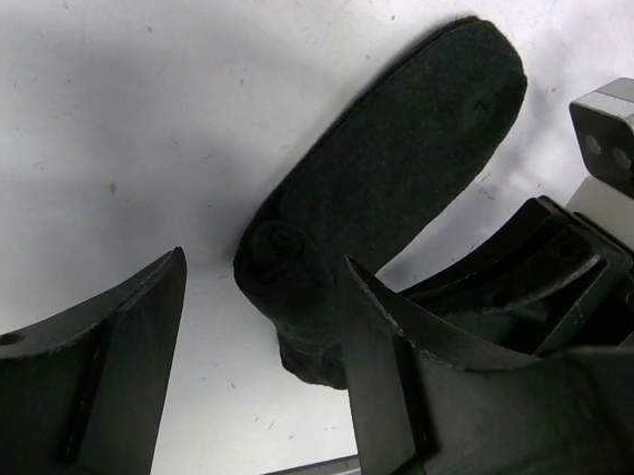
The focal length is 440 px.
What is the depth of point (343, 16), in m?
0.154
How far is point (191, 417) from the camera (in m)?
0.214
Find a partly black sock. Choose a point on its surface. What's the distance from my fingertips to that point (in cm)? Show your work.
Where the fingertips would meet: at (259, 263), depth ~ 14.9 cm
Partly black sock: at (425, 128), depth ~ 19.6 cm
Ahead = object depth - fingertip depth = 19.6 - 14.9 = 4.7 cm
Right of the fingertips ~ 7.3 cm
Down from the fingertips ~ -5.5 cm
Distance = sqrt(ahead**2 + right**2 + down**2) = sqrt(4.7**2 + 7.3**2 + (-5.5)**2) = 10.3 cm
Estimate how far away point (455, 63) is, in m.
0.187
